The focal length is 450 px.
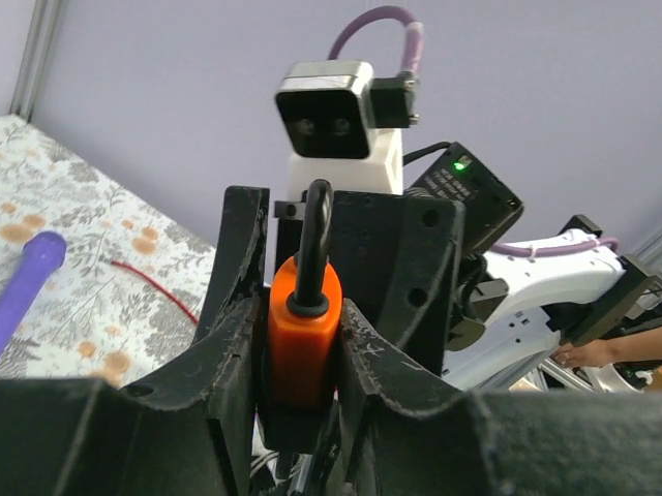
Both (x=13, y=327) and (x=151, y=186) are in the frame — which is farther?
(x=151, y=186)

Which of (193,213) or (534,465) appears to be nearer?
(534,465)

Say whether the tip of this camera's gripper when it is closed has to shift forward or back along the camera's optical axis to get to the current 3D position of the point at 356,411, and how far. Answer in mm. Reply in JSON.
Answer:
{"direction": "back", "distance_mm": 57}

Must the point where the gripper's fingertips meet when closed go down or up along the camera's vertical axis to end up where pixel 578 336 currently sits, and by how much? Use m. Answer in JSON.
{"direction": "down", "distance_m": 0.074}

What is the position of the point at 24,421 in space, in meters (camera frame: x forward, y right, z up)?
(0.030, -0.022, -0.013)

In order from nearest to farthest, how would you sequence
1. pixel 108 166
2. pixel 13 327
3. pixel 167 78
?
1. pixel 13 327
2. pixel 167 78
3. pixel 108 166

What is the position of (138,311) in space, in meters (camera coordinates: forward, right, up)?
(0.600, -0.269, -0.088)

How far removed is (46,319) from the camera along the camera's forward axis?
510 millimetres

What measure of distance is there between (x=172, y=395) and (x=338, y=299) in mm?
58

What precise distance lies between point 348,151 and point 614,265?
347 mm

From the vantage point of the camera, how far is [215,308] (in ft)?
0.621

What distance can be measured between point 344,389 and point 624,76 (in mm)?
715

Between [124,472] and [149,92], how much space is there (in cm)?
82.9

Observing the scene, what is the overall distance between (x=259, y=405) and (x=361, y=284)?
0.084 metres

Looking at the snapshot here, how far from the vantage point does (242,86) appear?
0.729m

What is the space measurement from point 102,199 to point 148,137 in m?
0.142

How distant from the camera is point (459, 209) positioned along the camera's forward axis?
183 millimetres

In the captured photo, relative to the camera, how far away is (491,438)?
0.118ft

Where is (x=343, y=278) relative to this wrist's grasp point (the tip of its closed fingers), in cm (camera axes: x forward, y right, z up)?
(5.2, 1.7, 0.7)

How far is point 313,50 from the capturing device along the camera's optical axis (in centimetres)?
69.1

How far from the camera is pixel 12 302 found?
469mm

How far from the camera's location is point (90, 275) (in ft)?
1.969

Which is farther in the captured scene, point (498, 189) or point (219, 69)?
point (219, 69)

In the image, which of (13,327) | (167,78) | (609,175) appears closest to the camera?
(13,327)

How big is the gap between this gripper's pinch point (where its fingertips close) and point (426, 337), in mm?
65

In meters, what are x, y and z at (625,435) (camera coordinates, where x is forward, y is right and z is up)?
(0.033, 0.021, -0.014)

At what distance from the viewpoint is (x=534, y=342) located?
49.7 centimetres
